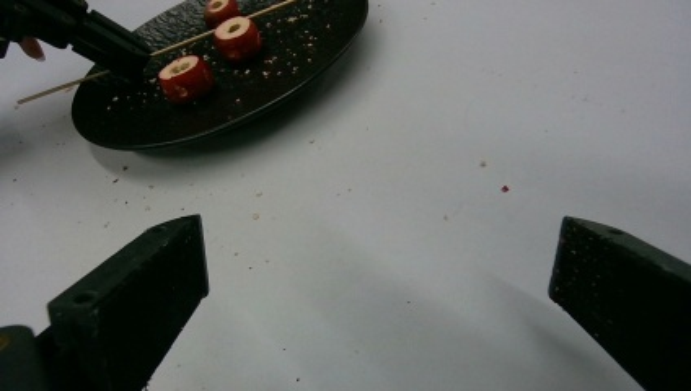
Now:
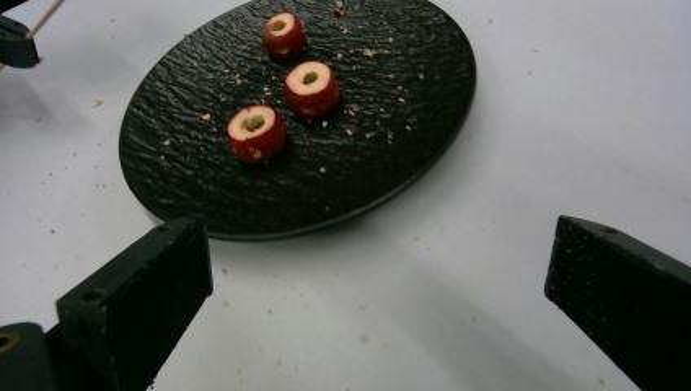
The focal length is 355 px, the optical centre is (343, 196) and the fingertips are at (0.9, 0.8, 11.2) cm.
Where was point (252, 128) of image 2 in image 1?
[179, 70]
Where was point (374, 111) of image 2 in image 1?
[287, 57]
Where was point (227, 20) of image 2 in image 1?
[179, 10]
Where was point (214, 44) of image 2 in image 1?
[167, 29]
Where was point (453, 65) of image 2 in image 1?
[352, 14]
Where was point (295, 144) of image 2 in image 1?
[222, 87]
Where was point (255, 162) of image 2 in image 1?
[182, 101]
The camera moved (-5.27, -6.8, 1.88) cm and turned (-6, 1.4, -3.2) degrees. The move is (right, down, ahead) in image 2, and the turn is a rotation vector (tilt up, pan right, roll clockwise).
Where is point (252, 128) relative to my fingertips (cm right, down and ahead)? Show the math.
Same point in image 1: (179, 70)
Lens distortion: small
Corrected for the turn = (179, 70) rotated by (6, -1.4, 3.2) degrees = (169, 15)
Disparity in y = 15 - 128 = -113 px
Pixels from centre = 15 - 196 = -181 px
Depth = (focal length · move down - pixels from centre · move ahead) / disparity = (355 · (-6.8) - (-181) · 1.88) / (-113) = (-2414 - (-340.28)) / (-113) = -2073.72 / (-113) = 18.4 cm
Right of the camera = (x - centre x) · depth / focal length = (252 - 343) · 18.4 / 355 = -4.7 cm
Down from the camera = (y - centre y) · depth / focal length = (128 - 196) · 18.4 / 355 = -3.5 cm
From the fingertips = (right, down, depth) - fingertips = (-4.7, -3.5, 18.4) - (0.9, 0.8, 11.2) = (-5.6, -4.3, 7.2) cm
Between the fingers? no
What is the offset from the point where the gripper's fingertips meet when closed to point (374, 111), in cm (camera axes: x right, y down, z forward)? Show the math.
Same point in image 1: (287, 57)
Lens distortion: small
Corrected for the turn = (287, 57) rotated by (6, -1.4, 3.2) degrees = (284, 8)
Disparity in y = 8 - 111 = -103 px
Pixels from centre = 8 - 196 = -188 px
Depth = (focal length · move down - pixels from centre · move ahead) / disparity = (355 · (-6.8) - (-188) · 1.88) / (-103) = (-2414 - (-353.44)) / (-103) = -2060.56 / (-103) = 20.0 cm
Right of the camera = (x - centre x) · depth / focal length = (374 - 343) · 20.0 / 355 = 1.7 cm
Down from the camera = (y - centre y) · depth / focal length = (111 - 196) · 20.0 / 355 = -4.8 cm
From the fingertips = (right, down, depth) - fingertips = (1.7, -4.8, 20.0) - (0.9, 0.8, 11.2) = (0.8, -5.6, 8.8) cm
Between the fingers? no
